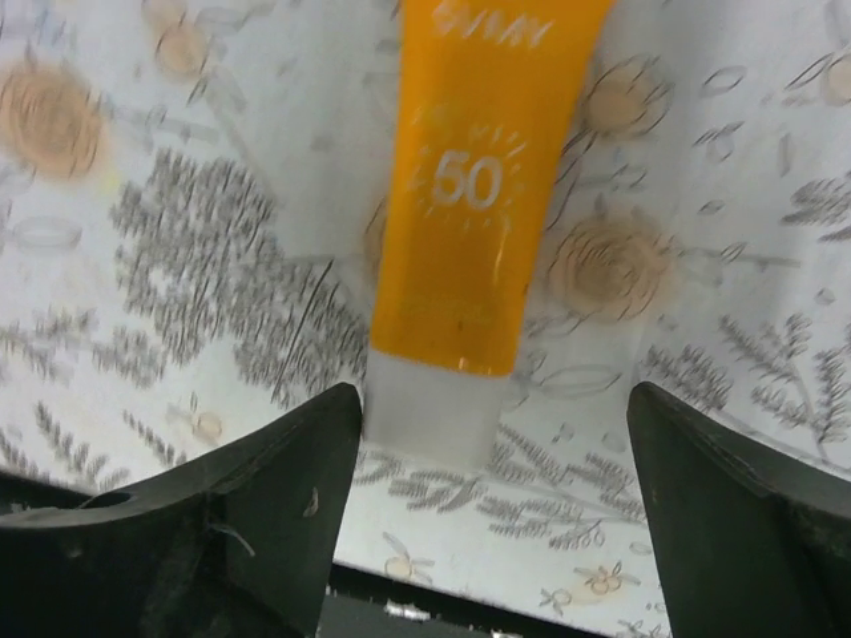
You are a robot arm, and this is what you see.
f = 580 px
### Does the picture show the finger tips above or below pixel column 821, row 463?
Above.

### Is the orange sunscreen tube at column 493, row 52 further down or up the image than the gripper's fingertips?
Up.

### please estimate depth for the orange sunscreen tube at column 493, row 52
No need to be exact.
Around 112 mm.

